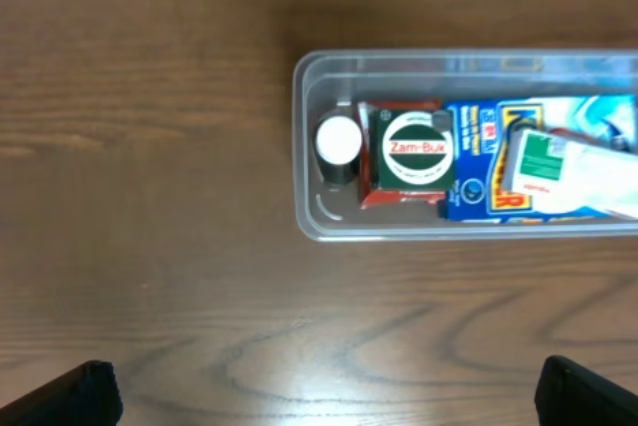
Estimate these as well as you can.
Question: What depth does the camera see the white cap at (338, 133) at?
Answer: The white cap at (338, 133) sits about 0.287 m away.

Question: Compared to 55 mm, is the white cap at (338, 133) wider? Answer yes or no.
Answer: No

